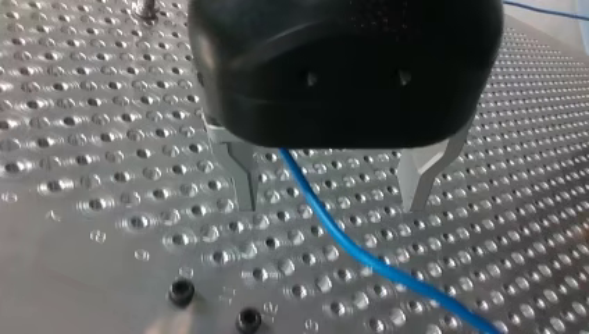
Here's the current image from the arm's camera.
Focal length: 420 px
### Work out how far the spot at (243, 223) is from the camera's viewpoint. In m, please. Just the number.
0.213

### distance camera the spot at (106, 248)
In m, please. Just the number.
0.178

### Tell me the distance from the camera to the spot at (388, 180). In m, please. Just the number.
0.279

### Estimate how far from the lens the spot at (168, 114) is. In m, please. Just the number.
0.248

